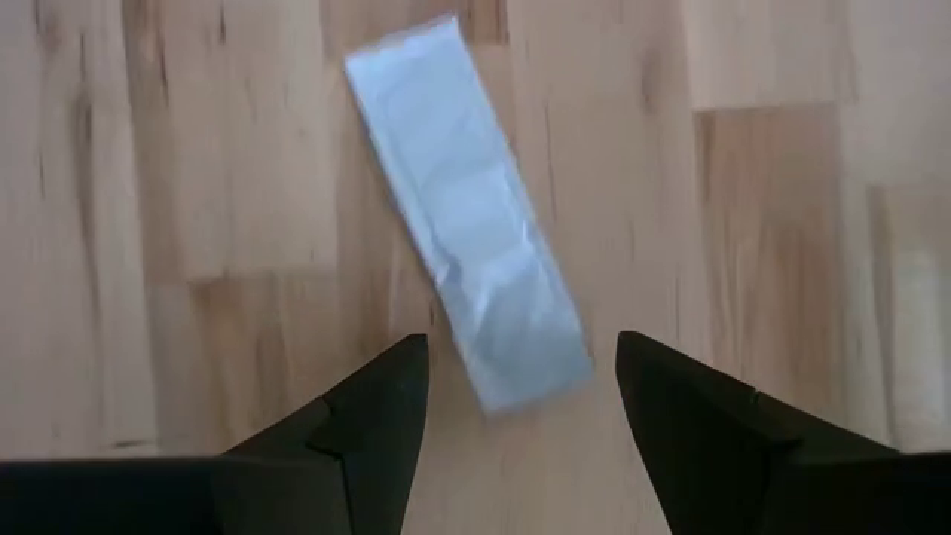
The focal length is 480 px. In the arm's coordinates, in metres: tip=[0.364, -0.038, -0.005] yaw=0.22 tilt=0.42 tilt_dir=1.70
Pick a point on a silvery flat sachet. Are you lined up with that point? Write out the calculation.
Silvery flat sachet: pixel (468, 290)
Where the gripper would land: (528, 346)
Error right in the image: about -0.014 m
Error up in the image: about 0.013 m
Image right, in the arm's axes = (cos(yaw), sin(yaw)) = (cos(0.22), sin(0.22)) = (0.976, 0.218)
Image up, in the arm's axes = (-sin(yaw), cos(yaw)) = (-0.218, 0.976)
Move = error right * image right + error up * image up = -0.014 * (0.976, 0.218) + 0.013 * (-0.218, 0.976) = (-0.016, 0.010) m
New position = tip + move = (0.364, -0.038) + (-0.016, 0.010) = (0.348, -0.028) m
Length of the move = sqrt((-0.016)^2 + 0.010^2) = 0.019 m
Lined up (within 0.02 m)? 0.019 < 0.02, so yes
